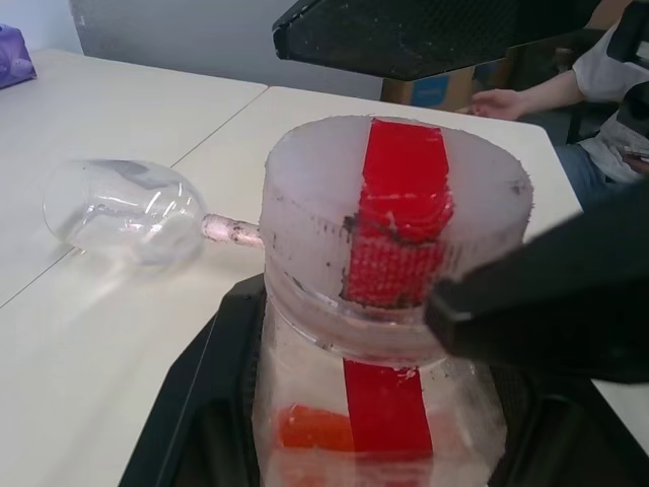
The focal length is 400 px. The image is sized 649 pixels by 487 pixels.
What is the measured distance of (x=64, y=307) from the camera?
0.777 ft

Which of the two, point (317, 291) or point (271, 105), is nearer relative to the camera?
point (317, 291)

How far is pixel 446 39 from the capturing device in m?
0.080

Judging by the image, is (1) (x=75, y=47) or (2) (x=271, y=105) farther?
(1) (x=75, y=47)

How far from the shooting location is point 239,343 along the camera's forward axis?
0.064 metres

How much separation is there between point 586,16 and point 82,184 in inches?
10.44

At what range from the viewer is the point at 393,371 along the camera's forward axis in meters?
0.065

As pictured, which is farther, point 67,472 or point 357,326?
point 67,472

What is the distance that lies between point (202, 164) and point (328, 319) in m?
0.353

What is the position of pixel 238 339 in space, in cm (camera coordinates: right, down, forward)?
(-1.4, 1.5, 6.5)

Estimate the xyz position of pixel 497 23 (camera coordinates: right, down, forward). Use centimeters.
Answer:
(3.5, -4.5, 8.0)

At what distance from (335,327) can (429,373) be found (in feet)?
0.059

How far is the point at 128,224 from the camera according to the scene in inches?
9.78

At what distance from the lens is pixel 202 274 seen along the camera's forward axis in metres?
0.267

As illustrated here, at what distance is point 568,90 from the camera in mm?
859

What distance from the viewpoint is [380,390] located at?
6.3cm

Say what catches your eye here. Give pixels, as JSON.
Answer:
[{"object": "little orange drink", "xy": [315, 426]}, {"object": "wine glass", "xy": [122, 213]}]

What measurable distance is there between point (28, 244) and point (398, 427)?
12.16 inches
